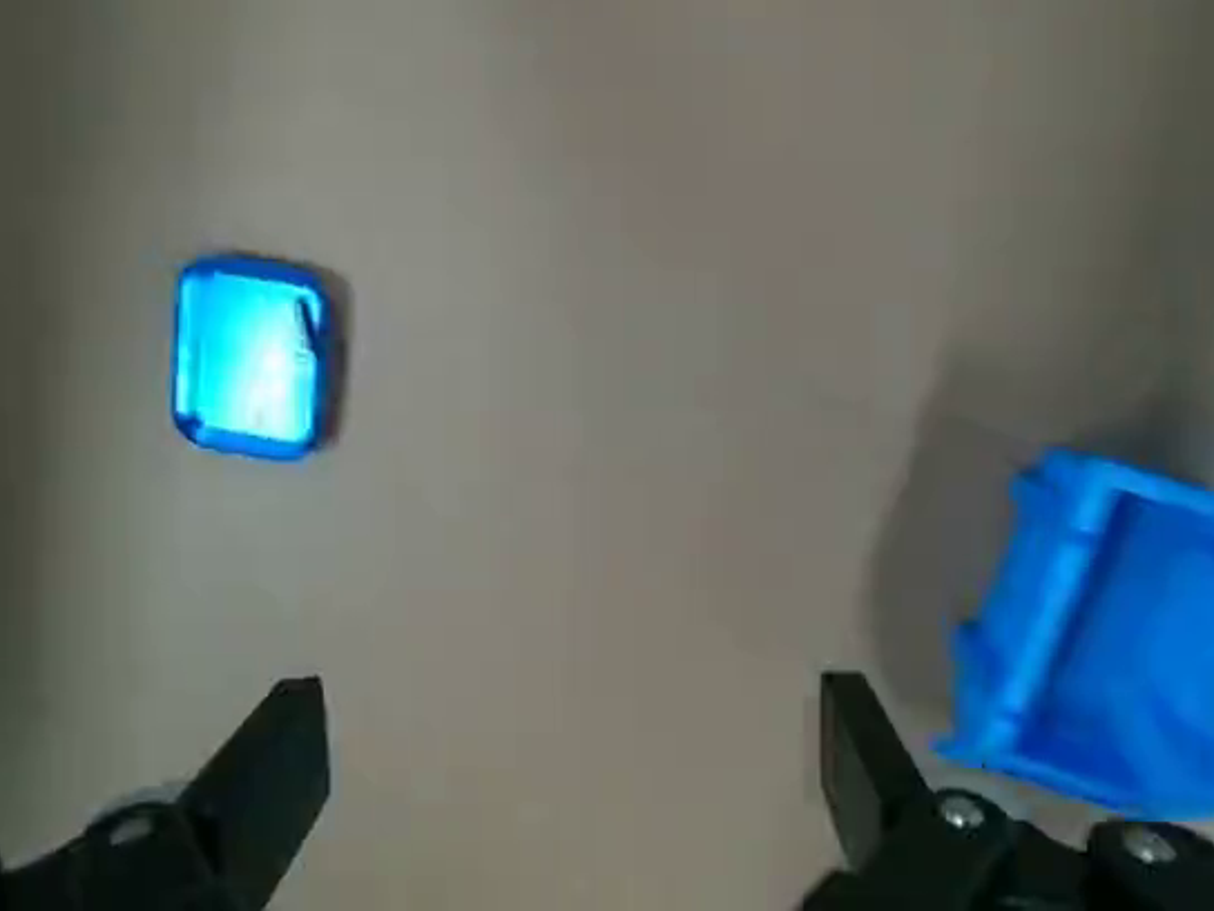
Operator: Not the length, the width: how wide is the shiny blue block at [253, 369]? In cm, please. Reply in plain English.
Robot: Somewhere near 8.9 cm.
